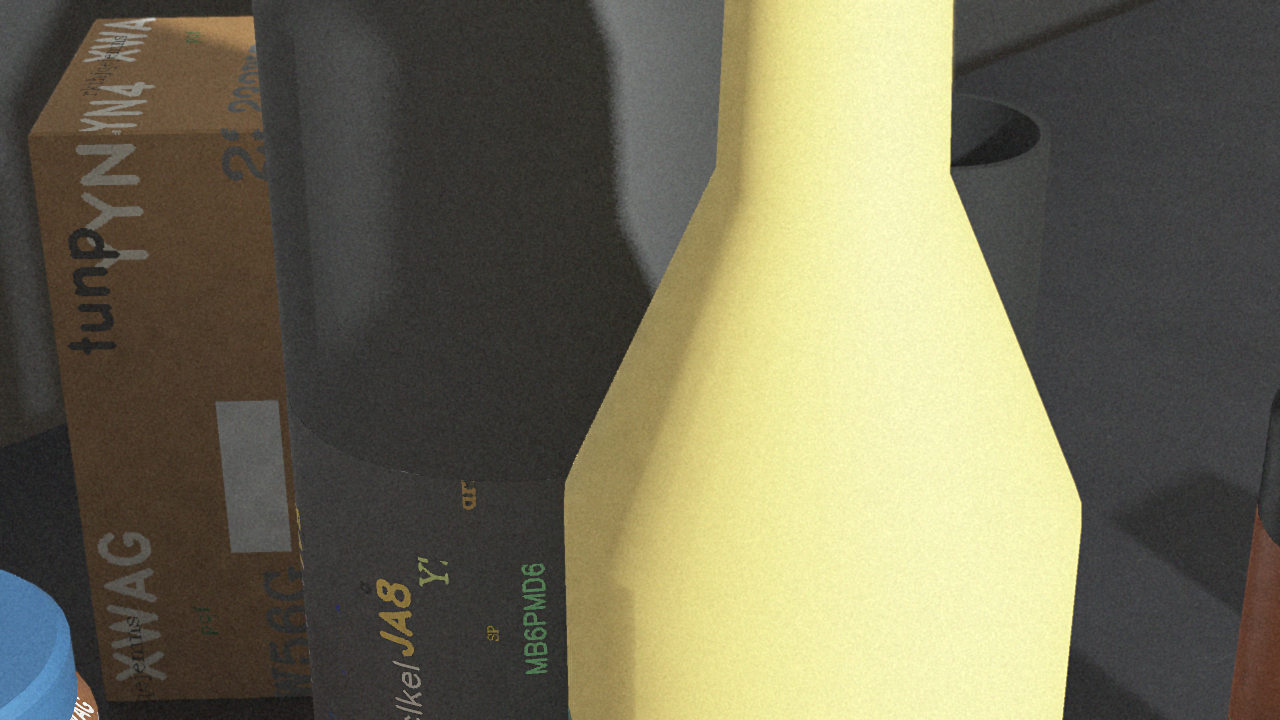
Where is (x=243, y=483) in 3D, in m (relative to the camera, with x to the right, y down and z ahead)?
(-0.101, 0.032, 0.568)

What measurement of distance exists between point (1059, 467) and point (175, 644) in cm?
33.4

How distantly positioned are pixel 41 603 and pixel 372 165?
0.341 ft

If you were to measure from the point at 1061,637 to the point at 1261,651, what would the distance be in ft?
0.52

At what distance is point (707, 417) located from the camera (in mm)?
298

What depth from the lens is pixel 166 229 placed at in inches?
21.10

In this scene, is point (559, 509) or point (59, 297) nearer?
point (559, 509)

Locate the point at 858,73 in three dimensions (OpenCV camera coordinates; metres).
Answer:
(0.028, -0.036, 0.283)

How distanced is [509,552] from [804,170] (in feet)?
0.44

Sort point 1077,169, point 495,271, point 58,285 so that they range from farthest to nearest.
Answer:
point 1077,169
point 58,285
point 495,271

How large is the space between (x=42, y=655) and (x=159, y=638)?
204mm

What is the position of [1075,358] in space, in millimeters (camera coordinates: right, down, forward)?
(152, -1, 777)

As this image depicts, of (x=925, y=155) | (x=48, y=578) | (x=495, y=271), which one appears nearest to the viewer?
(x=925, y=155)

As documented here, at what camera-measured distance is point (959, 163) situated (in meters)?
0.71

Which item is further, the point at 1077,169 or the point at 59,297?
the point at 1077,169

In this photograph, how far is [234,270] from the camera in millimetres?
541

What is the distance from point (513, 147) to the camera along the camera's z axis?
365mm

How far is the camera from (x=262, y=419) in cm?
56.0

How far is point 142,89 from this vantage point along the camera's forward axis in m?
0.55

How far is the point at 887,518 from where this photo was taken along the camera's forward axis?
0.29 metres

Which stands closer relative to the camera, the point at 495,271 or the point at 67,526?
the point at 495,271

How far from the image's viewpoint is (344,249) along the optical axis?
1.255 ft

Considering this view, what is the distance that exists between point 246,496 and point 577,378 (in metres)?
0.21
